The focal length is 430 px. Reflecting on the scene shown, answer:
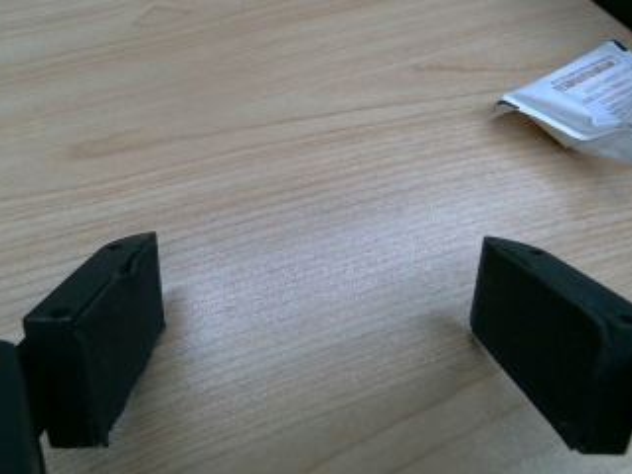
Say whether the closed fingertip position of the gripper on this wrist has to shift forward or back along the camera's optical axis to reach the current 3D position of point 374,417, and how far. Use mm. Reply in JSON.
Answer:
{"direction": "back", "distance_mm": 20}

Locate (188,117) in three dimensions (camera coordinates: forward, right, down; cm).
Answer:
(13.0, -4.0, -3.7)

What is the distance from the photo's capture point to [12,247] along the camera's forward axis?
103mm

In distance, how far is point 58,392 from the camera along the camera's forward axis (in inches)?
2.31

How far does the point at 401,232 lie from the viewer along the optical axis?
118mm

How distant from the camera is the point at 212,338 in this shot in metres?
0.098

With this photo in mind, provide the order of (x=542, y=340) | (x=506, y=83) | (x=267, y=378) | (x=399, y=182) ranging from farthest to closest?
(x=506, y=83)
(x=399, y=182)
(x=267, y=378)
(x=542, y=340)

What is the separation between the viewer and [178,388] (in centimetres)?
9.2

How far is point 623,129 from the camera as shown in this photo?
12.3 cm

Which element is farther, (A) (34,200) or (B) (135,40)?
(B) (135,40)

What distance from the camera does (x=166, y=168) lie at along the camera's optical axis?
0.394 feet

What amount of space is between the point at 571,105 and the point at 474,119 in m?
0.026

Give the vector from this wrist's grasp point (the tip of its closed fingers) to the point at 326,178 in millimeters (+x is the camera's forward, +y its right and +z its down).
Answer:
(10, 4, -24)

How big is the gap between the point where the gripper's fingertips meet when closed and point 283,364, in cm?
2.8

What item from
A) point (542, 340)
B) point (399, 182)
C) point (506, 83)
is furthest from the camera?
point (506, 83)

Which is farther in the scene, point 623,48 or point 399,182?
point 623,48

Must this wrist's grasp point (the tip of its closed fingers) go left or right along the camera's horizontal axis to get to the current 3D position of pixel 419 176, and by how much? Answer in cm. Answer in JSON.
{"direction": "right", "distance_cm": 3.1}

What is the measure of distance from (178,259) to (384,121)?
0.077 metres

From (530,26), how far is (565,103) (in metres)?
0.057

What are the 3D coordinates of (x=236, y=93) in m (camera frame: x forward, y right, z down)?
(0.137, -0.026, -0.047)

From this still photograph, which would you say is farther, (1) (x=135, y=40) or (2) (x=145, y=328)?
(1) (x=135, y=40)

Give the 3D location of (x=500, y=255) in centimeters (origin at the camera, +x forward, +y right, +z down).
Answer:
(8.4, 3.4, 0.4)

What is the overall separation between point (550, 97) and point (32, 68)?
0.164 metres

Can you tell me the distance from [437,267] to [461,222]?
17mm

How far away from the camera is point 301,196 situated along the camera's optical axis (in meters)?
0.120

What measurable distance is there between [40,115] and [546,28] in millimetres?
183

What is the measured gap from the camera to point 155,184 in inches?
4.61
